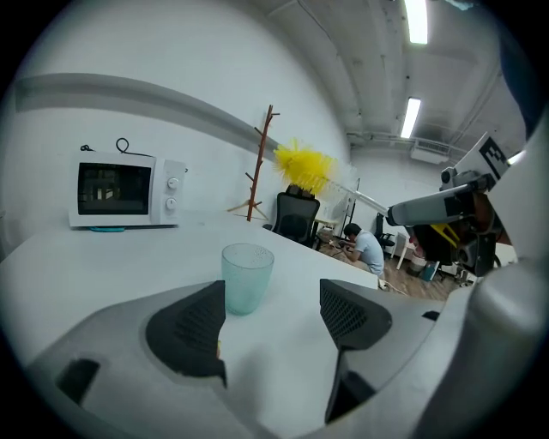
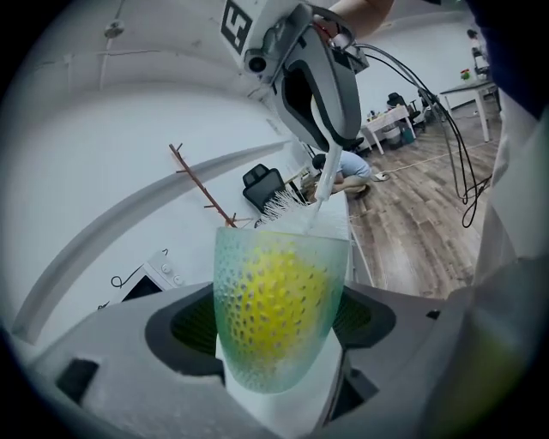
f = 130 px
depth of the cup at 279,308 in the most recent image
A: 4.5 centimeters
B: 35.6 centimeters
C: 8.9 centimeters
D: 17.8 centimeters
A

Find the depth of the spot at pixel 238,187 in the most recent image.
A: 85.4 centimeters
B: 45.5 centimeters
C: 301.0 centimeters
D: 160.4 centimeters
D

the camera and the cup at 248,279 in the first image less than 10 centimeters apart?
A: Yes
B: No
B

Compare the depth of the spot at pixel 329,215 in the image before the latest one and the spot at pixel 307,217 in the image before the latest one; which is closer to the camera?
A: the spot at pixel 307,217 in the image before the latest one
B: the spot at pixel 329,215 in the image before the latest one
A

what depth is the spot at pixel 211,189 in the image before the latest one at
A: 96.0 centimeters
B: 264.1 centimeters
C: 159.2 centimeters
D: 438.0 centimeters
A

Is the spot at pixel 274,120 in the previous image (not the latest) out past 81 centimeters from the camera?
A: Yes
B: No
A

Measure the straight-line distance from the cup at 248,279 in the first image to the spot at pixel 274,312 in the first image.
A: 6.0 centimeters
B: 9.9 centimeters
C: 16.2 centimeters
B

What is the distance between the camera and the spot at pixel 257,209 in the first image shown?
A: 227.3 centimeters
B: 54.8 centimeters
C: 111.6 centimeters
C

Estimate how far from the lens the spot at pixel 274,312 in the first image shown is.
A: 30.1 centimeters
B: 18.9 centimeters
B

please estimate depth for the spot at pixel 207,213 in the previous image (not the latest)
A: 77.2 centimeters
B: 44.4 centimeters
A

